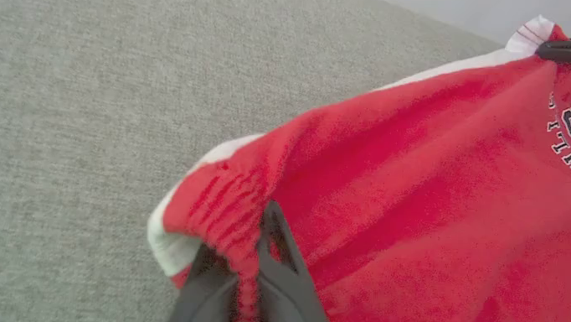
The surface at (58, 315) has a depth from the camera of 9.9 cm.
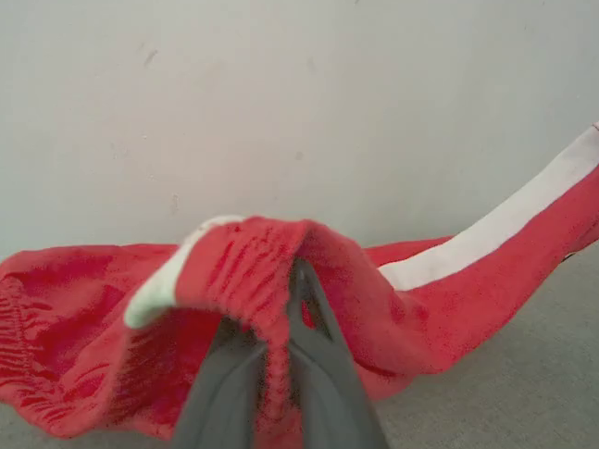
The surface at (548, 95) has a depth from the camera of 59.8 cm.
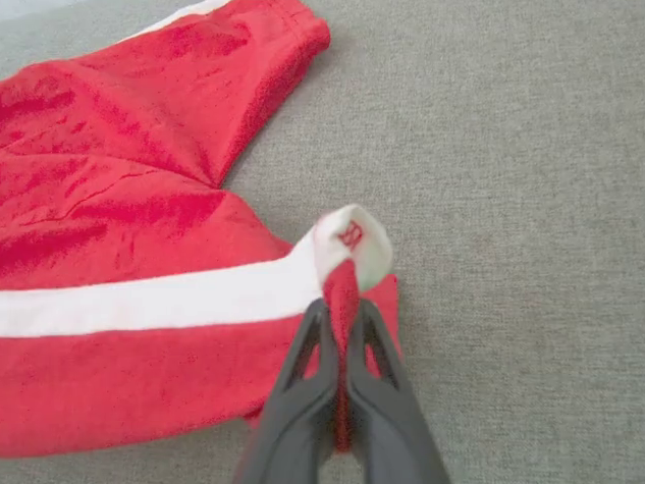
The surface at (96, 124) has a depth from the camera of 28.6 cm.
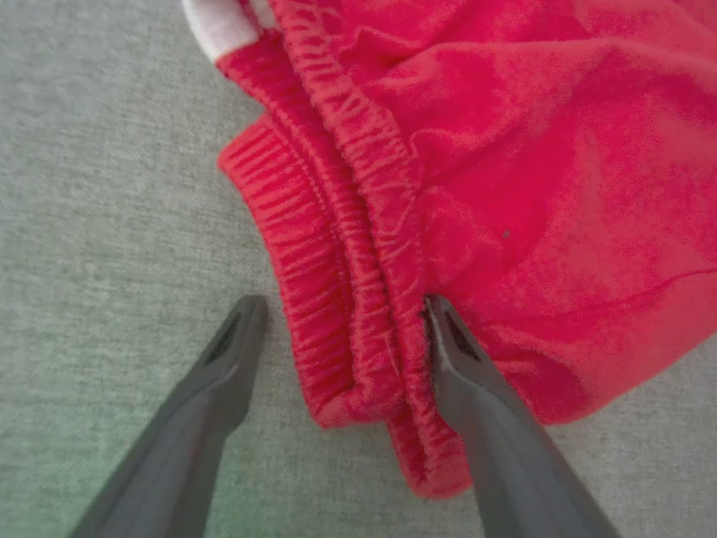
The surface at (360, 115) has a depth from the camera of 8.7 cm.
